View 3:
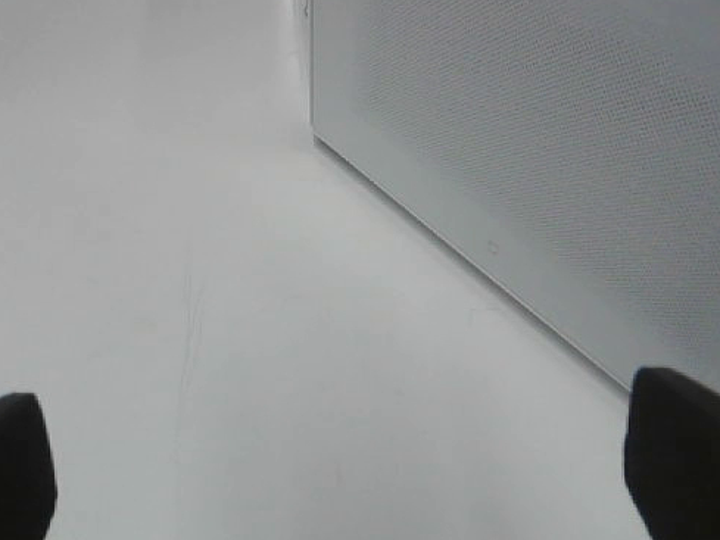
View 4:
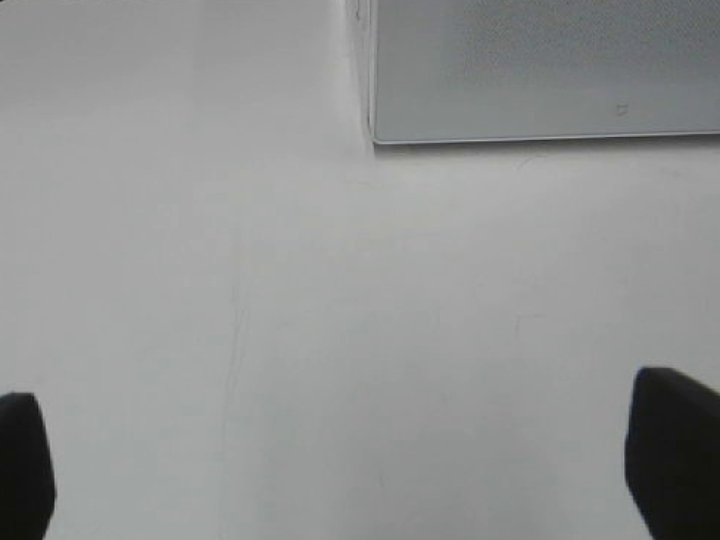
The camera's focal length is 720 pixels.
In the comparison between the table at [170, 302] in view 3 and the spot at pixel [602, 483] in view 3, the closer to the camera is the spot at pixel [602, 483] in view 3.
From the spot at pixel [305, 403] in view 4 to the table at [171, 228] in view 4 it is 163mm.
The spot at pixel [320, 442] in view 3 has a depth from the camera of 389mm.
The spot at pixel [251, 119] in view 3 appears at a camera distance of 562mm.
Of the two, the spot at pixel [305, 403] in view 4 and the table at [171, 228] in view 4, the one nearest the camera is the spot at pixel [305, 403] in view 4.
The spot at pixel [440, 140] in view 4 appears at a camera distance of 514mm.
